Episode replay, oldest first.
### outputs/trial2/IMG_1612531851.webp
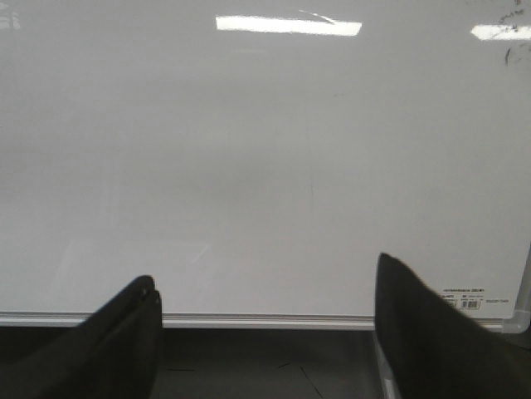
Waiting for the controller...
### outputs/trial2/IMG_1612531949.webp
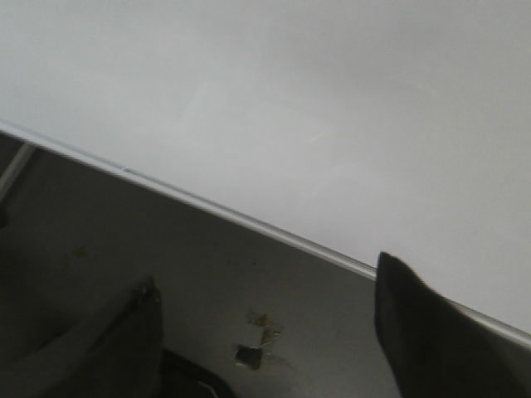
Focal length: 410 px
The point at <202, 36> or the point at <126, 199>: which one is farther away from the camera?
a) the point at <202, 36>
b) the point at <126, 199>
b
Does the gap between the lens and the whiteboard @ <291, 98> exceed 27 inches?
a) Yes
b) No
b
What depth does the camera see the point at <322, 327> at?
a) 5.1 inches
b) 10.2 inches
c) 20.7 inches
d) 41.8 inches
d
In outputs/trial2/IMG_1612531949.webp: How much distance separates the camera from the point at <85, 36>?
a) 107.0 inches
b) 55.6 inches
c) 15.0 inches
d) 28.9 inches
c
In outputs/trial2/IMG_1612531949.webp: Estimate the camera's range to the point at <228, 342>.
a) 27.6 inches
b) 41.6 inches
b
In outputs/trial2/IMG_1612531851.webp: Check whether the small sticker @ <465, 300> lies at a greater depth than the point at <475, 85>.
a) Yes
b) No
a
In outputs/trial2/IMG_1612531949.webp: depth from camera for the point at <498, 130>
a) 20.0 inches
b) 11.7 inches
b
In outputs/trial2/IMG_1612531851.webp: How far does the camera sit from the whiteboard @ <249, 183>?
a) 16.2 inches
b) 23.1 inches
a
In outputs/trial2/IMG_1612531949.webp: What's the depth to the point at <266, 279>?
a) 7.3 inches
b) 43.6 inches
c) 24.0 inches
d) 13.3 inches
b
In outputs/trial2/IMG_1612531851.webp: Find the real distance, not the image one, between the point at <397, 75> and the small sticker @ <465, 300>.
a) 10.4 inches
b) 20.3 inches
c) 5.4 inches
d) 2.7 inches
a
